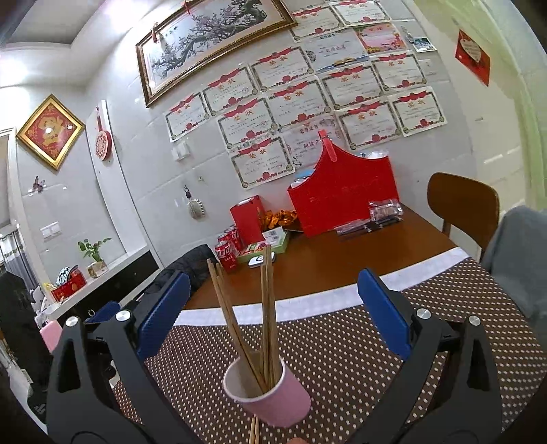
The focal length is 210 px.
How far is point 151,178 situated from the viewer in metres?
1.138

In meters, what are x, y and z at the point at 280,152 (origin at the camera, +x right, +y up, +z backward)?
(0.025, 0.267, -0.943)

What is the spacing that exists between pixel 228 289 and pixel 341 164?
56.6 cm

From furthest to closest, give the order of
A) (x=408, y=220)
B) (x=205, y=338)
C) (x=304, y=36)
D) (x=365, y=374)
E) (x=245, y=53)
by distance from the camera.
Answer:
(x=245, y=53) > (x=304, y=36) > (x=408, y=220) > (x=205, y=338) > (x=365, y=374)

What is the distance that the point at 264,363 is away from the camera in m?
0.205

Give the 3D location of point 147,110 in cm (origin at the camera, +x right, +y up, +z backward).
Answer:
(-77.8, 61.2, -101.4)

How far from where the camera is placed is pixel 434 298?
27.4 centimetres

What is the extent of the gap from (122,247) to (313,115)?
161.2 cm

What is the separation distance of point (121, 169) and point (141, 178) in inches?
8.92

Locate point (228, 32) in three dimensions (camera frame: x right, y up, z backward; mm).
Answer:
(-241, 929, -786)

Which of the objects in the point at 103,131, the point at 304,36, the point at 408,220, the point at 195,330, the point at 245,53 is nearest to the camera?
the point at 195,330

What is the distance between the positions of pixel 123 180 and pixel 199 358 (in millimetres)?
1314

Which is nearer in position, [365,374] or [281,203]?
[365,374]

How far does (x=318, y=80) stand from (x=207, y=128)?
59.3cm

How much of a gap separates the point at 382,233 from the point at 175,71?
4.179ft

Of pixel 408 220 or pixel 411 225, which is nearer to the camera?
pixel 411 225

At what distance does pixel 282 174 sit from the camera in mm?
969

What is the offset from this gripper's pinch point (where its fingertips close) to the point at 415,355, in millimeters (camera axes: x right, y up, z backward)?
(43, -9, 86)

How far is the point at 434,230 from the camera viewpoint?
1.525 feet

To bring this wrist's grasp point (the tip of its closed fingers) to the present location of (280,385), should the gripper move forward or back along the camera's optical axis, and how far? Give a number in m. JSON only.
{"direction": "forward", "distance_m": 0.036}

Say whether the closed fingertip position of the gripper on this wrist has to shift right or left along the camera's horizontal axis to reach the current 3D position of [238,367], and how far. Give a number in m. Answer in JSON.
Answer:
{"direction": "left", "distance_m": 0.047}

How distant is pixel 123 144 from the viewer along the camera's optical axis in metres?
1.115

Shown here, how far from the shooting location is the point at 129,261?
42.48 inches

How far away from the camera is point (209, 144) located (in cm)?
100.1

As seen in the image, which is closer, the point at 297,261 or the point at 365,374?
the point at 365,374

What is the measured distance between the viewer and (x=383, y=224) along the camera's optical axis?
64.2cm

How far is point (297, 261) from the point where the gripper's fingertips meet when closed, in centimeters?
54.4
